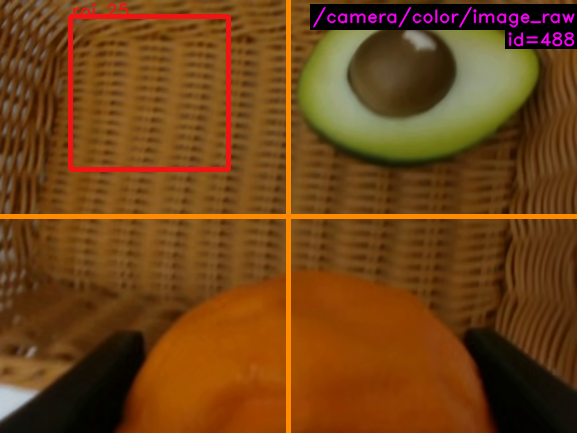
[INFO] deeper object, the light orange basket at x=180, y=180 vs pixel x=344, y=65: The light orange basket at x=180, y=180.
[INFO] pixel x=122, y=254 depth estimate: 0.27 metres.
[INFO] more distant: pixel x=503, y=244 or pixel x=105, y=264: Pixel x=105, y=264.
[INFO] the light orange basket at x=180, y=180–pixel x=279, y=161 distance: 0.05 metres.
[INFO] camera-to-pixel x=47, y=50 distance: 0.29 metres.
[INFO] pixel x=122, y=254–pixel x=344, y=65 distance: 0.14 metres.
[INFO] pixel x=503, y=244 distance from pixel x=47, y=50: 0.24 metres.
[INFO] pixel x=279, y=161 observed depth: 0.26 metres.
